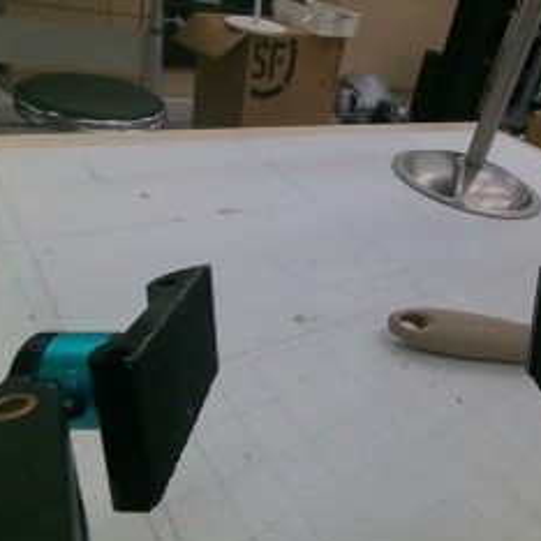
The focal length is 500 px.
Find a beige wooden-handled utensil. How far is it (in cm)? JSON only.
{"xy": [449, 331], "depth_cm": 25.8}
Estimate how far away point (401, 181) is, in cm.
46.0
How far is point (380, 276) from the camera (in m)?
0.316
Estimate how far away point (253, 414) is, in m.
0.207
